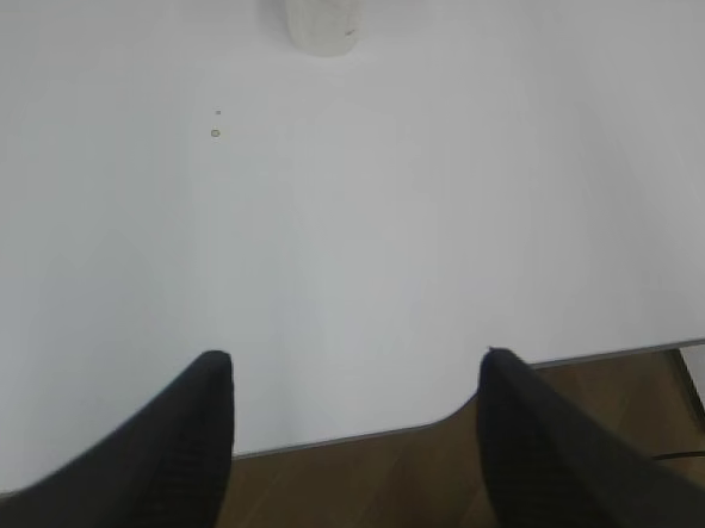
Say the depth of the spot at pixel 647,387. 122.9cm.
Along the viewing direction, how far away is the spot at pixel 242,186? 38.4cm.
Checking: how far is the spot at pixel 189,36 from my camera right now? 43.3cm.
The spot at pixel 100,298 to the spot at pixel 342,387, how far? 15.1cm.
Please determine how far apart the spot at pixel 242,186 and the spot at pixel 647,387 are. 112.3cm.
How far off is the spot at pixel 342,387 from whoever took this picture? 33.6cm.
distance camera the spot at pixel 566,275 37.6cm.
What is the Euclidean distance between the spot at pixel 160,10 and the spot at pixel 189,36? 3.5cm.
